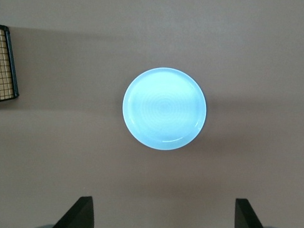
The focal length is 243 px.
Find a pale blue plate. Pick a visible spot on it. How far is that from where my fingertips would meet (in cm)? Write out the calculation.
Where the fingertips would meet: at (166, 204), depth ≈ 16.4 cm
Pale blue plate: at (164, 108), depth ≈ 55.1 cm
Ahead = object depth - fingertip depth = 55.1 - 16.4 = 38.7 cm
Right of the fingertips ≈ -3.2 cm
Down from the fingertips ≈ -7.8 cm
Straight-line distance = sqrt(ahead^2 + right^2 + down^2) = sqrt(38.7^2 + (-3.2)^2 + (-7.8)^2) = 39.6 cm
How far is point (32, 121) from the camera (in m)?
0.568
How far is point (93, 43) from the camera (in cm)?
52.4
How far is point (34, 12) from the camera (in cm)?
51.3
